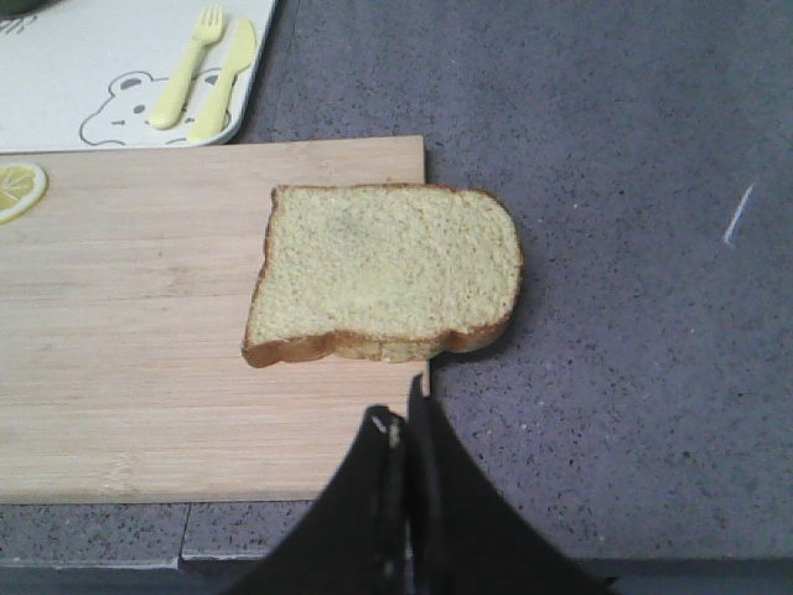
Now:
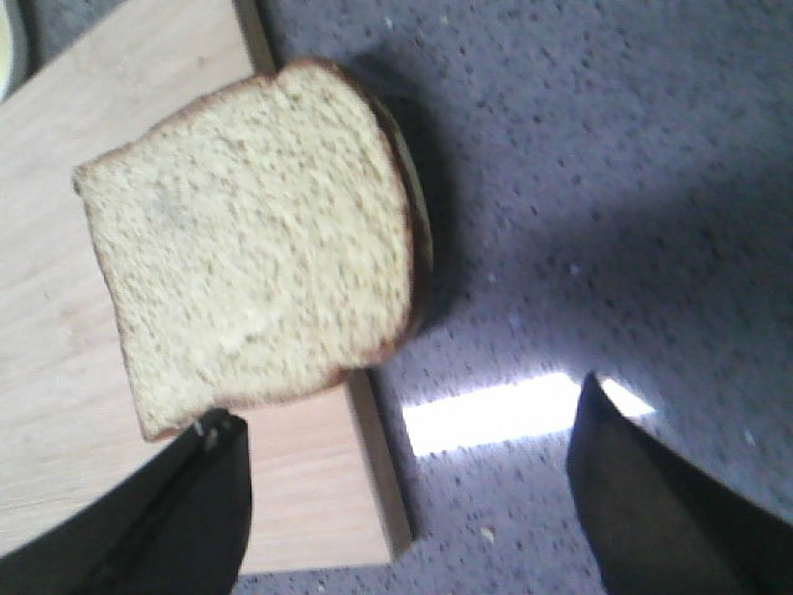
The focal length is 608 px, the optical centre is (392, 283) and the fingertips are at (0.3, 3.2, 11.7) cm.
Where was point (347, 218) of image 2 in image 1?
[482, 261]
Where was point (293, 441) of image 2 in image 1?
[366, 390]
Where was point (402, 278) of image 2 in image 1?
[509, 297]
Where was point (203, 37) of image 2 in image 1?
[396, 170]
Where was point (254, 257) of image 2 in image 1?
[407, 261]
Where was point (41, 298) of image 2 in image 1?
[153, 254]
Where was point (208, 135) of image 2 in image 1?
[399, 200]
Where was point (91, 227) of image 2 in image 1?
[272, 215]
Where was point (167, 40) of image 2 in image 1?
[368, 163]
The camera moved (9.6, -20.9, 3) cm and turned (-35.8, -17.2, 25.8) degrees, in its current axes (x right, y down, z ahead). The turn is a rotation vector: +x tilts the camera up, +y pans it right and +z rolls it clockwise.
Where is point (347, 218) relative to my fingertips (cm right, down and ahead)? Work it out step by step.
Same point in image 1: (482, 261)
Lens distortion: small
With the camera's turn undone = (482, 261) rotated by (35.8, 17.2, -25.8) degrees = (605, -322)
Disparity in y = -322 - 218 = -540 px
Pixels from centre = -322 - 283 = -605 px
Depth = (focal length · move down - pixels from centre · move ahead) / disparity = (608 · (-20.9) - (-605) · 3) / (-540) = (-12707.2 - (-1815)) / (-540) = -10892.2 / (-540) = 20.2 cm
Right of the camera = (x - centre x) · depth / focal length = (347 - 392) · 20.2 / 608 = -1.5 cm
Down from the camera = (y - centre y) · depth / focal length = (218 - 283) · 20.2 / 608 = -2.2 cm
From the fingertips = (right, down, depth) - fingertips = (-1.5, -2.2, 20.2) - (0.3, 3.2, 11.7) = (-1.8, -5.4, 8.5) cm
Would the fingertips close on that exact spot? no
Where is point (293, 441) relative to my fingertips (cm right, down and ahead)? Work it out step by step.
Same point in image 1: (366, 390)
Lens distortion: small
With the camera's turn undone = (366, 390) rotated by (35.8, 17.2, -25.8) degrees = (519, -50)
Disparity in y = -50 - 441 = -491 px
Pixels from centre = -50 - 283 = -333 px
Depth = (focal length · move down - pixels from centre · move ahead) / disparity = (608 · (-20.9) - (-333) · 3) / (-491) = (-12707.2 - (-999)) / (-491) = -11708.2 / (-491) = 23.8 cm
Right of the camera = (x - centre x) · depth / focal length = (293 - 392) · 23.8 / 608 = -3.9 cm
Down from the camera = (y - centre y) · depth / focal length = (441 - 283) · 23.8 / 608 = 6.2 cm
From the fingertips = (right, down, depth) - fingertips = (-3.9, 6.2, 23.8) - (0.3, 3.2, 11.7) = (-4.2, 3.0, 12.1) cm
Would the fingertips close on that exact spot? no
